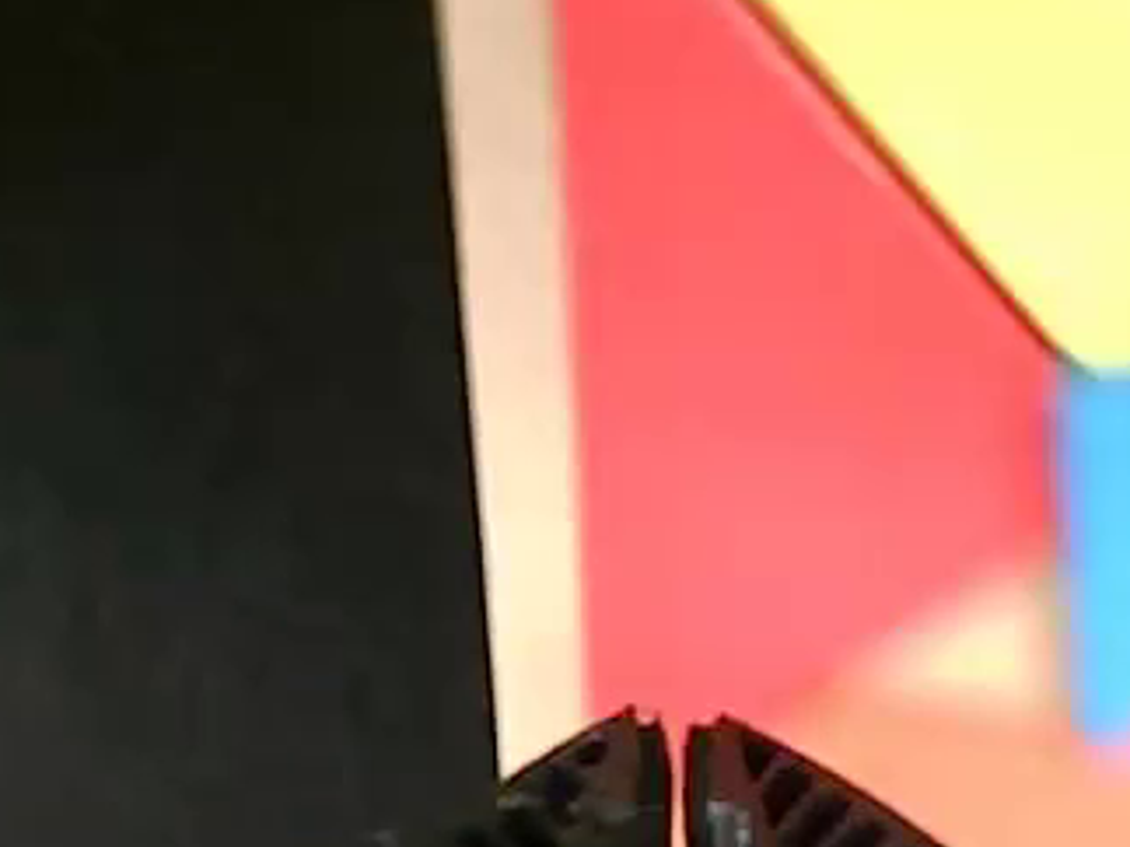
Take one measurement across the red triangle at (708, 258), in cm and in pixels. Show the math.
True span ≈ 3.2 cm
Endpoints: (569, 264), (964, 248)
Apparent span = √((964 - 569)² + (264 - 248)²) = 395 px
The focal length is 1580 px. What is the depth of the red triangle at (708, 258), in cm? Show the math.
Distance = focal length × true span / apparent span = 1580 × 3.2 / 395 = 12.8 cm
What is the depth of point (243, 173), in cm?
13.6
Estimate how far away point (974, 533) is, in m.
0.136
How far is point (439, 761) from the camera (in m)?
0.171
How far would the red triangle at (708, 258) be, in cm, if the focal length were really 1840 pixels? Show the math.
Distance = focal length × true span / apparent span = 1840 × 3.2 / 395 = 14.9 cm
